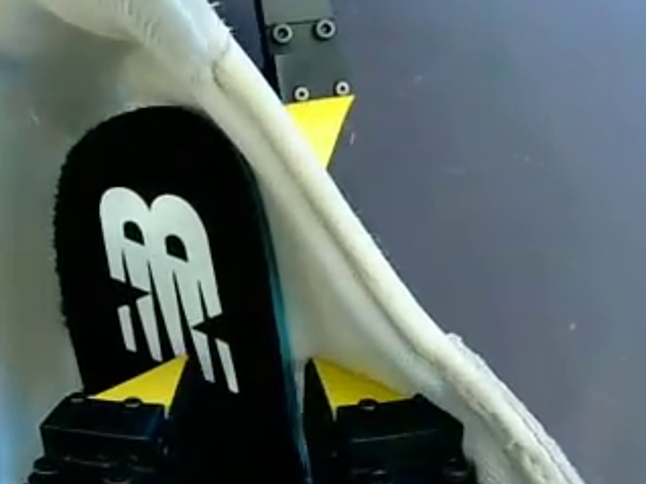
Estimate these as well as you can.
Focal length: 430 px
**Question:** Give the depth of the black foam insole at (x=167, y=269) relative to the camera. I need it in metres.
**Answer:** approx. 0.107 metres

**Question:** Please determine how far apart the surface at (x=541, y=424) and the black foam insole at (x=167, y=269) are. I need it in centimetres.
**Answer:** approx. 16.8 centimetres

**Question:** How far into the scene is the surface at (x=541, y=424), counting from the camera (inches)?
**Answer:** approx. 6.4 inches

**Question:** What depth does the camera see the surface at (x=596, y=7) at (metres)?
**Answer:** approx. 0.219 metres

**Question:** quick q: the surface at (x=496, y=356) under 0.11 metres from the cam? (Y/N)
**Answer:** N

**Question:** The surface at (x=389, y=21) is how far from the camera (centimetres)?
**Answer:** approx. 18.0 centimetres

